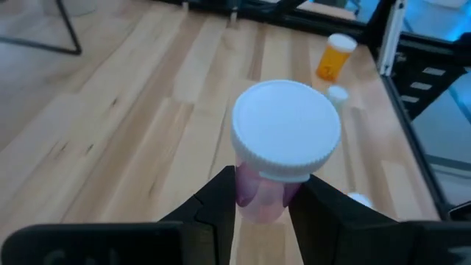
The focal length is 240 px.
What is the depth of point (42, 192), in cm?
23.0
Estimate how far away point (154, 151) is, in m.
0.28
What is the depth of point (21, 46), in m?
0.36
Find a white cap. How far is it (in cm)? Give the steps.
Location: (285, 131)
Opposite edges: (243, 94), (324, 162)
Apparent span = √((324 − 243)² + (162 − 94)²) = 106 px
Physical span ≈ 2.5 cm
Depth = focal length × physical span ÷ apparent span = 240 × 2.5 ÷ 106 = 5.7 cm
